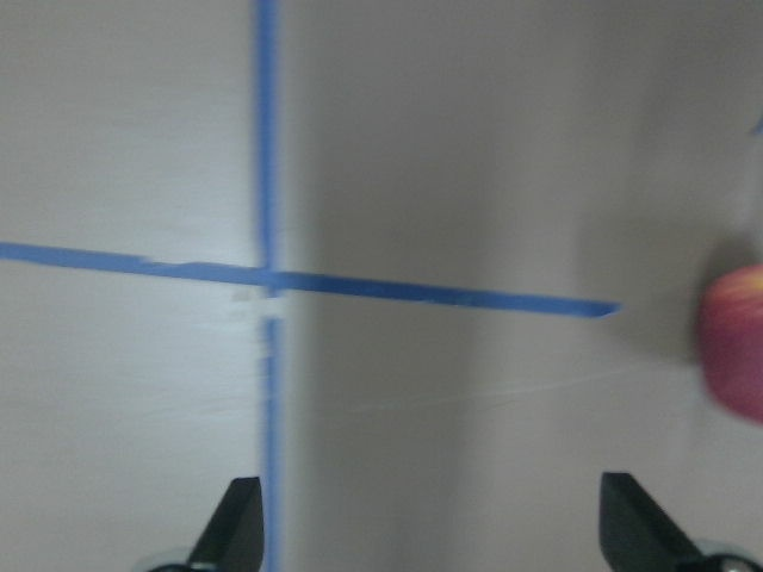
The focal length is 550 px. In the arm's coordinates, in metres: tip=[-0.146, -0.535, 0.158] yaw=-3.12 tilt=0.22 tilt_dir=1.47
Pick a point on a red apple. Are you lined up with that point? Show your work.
Red apple: pixel (730, 324)
Going straight down, the gripper lands at: (413, 295)
Error right in the picture: about 0.164 m
Error up in the picture: about -0.006 m
Picture right, in the arm's axes = (cos(yaw), sin(yaw)) = (cos(-3.12), sin(-3.12)) = (-1.000, -0.022)
Picture up, in the arm's axes = (-sin(yaw), cos(yaw)) = (0.022, -1.000)
Move = error right * picture right + error up * picture up = 0.164 * (-1.000, -0.022) + (-0.006) * (0.022, -1.000) = (-0.164, 0.002) m
New position = tip + move = (-0.146, -0.535) + (-0.164, 0.002) = (-0.310, -0.533) m
Length of the move = sqrt((-0.164)^2 + 0.002^2) = 0.164 m
Lined up (within 0.02 m)? 0.164 >= 0.02, so no
